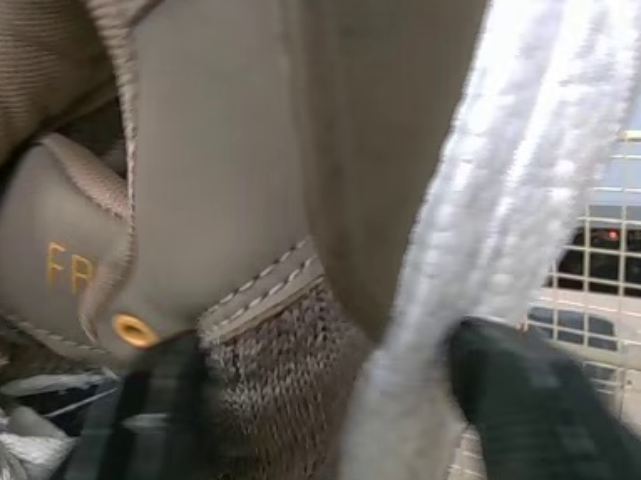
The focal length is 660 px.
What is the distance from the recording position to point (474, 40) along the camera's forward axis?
0.321 ft

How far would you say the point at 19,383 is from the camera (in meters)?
0.130

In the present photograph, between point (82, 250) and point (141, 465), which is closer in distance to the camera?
point (141, 465)

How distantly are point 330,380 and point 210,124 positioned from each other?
0.043 m

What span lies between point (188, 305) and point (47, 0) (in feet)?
0.163

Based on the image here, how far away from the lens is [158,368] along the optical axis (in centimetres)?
8.8

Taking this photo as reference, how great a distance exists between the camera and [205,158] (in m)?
0.087

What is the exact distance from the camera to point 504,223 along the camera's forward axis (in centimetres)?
10.4

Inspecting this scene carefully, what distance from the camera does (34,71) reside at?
0.335 feet

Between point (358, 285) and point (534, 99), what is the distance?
1.58 inches

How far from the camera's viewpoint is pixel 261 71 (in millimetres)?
82

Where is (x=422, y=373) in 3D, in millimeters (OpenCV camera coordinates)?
(16, 22, 106)

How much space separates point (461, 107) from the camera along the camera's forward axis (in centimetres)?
10.0

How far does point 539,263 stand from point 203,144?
58 millimetres

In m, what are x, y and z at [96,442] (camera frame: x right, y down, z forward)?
(-0.026, 0.023, 0.072)

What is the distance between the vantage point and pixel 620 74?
108mm

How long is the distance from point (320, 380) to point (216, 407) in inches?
0.64

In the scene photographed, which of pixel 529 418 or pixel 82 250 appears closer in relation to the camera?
pixel 529 418

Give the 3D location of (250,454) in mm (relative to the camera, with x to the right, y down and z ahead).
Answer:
(-11, 34, 100)

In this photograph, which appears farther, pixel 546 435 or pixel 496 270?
pixel 496 270

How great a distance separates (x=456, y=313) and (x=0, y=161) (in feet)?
0.265
